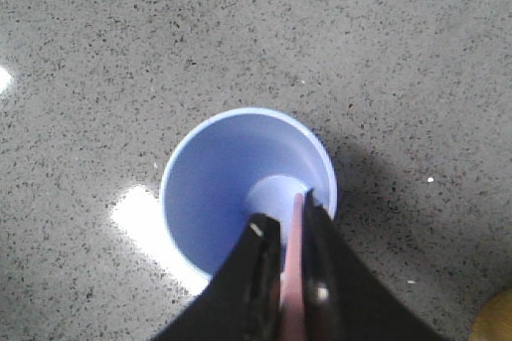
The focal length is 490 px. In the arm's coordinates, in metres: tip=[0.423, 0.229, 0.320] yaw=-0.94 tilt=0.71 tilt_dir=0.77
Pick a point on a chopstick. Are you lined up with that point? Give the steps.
Chopstick: at (293, 260)
Where the gripper would land if lowered vertically: (330, 272)
Error right in the image ≈ 0.001 m
Error up in the image ≈ -0.003 m
Image right, in the arm's axes = (cos(yaw), sin(yaw)) = (cos(-0.94), sin(-0.94)) = (0.590, -0.808)
Image up, in the arm's axes = (-sin(yaw), cos(yaw)) = (0.808, 0.590)
Move = error right · image right + error up · image up = 0.001 · (0.590, -0.808) + (-0.003) · (0.808, 0.590) = (-0.002, -0.003) m
Goal = tip + move = (0.423, 0.229) + (-0.002, -0.003) = (0.421, 0.226) m
Length of the move = √((-0.002)² + (-0.003)²) = 0.004 m
Lined up (within 0.02 m)? 0.004 < 0.02, so yes
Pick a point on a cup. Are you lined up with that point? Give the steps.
Cup: at (224, 187)
Where the gripper would land if lowered vertically: (330, 272)
Error right in the image ≈ -0.056 m
Error up in the image ≈ 0.046 m
Image right, in the arm's axes = (cos(yaw), sin(yaw)) = (cos(-0.94), sin(-0.94)) = (0.590, -0.808)
Image up, in the arm's axes = (-sin(yaw), cos(yaw)) = (0.808, 0.590)
Move = error right · image right + error up · image up = -0.056 · (0.590, -0.808) + 0.046 · (0.808, 0.590) = (0.004, 0.072) m
Goal = tip + move = (0.423, 0.229) + (0.004, 0.072) = (0.427, 0.301) m
Length of the move = √(0.004² + 0.072²) = 0.072 m
Lined up (within 0.02 m)? 0.072 ≥ 0.02, so no
